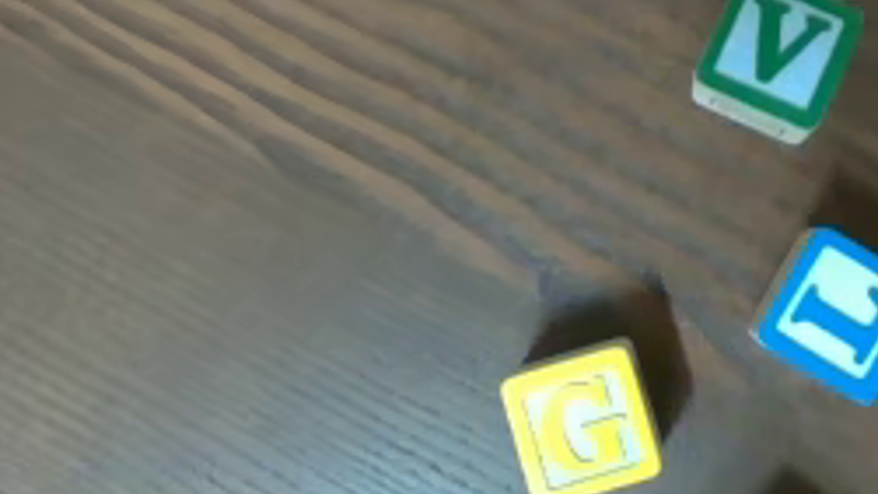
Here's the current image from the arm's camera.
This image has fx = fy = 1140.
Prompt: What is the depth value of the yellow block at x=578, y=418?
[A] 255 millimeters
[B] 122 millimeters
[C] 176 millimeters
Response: A

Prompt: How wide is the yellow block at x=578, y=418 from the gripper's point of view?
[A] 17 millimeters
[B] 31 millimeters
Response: B

